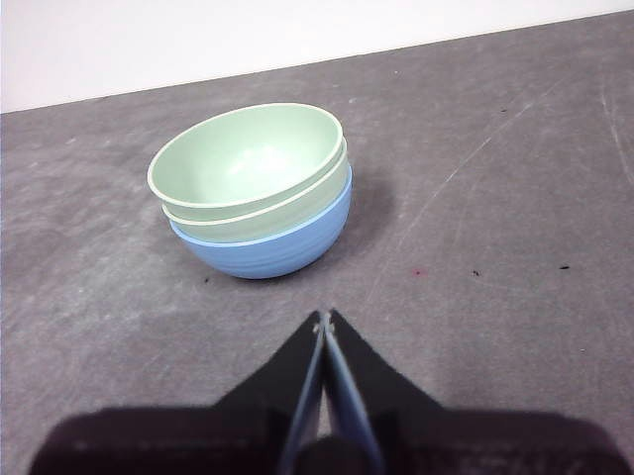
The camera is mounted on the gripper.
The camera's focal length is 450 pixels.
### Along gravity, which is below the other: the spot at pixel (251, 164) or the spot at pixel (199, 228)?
the spot at pixel (251, 164)

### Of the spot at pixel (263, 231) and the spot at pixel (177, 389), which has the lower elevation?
the spot at pixel (177, 389)

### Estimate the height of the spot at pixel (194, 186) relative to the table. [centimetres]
5.5 centimetres

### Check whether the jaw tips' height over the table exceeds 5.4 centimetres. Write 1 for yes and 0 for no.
1

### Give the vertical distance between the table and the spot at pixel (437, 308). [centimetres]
0.0 centimetres

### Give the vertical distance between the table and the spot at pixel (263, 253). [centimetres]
4.3 centimetres

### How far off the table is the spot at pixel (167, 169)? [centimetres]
8.1 centimetres

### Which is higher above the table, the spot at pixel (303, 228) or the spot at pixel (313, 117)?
the spot at pixel (313, 117)

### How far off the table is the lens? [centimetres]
21.3 centimetres

